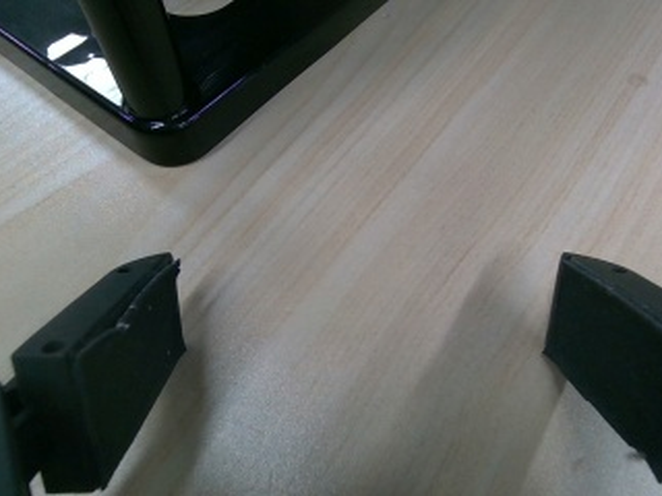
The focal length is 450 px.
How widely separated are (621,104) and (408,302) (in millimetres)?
97

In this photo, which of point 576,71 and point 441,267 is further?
point 576,71

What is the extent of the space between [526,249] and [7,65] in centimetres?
16.5

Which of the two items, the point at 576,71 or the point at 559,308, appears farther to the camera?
the point at 576,71

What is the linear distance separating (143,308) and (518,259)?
0.287ft

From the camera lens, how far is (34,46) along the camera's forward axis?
12.7 centimetres

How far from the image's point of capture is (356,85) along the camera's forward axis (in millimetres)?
140

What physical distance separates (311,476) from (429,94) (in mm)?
111

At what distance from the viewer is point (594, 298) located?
0.08 m

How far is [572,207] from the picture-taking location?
121 millimetres

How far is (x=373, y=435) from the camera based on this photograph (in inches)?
3.65

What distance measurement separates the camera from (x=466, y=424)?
9.4cm

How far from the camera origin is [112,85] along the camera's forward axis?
4.67 inches

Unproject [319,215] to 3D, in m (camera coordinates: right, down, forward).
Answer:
(-0.003, -0.008, 0.117)

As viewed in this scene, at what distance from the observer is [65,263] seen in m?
0.11

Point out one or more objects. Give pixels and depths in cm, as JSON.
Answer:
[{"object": "two-tier shoe rack", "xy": [162, 129], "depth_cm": 11.3}]

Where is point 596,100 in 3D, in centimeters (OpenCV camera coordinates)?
(8.2, -4.6, 14.0)

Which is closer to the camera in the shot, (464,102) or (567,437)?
(567,437)
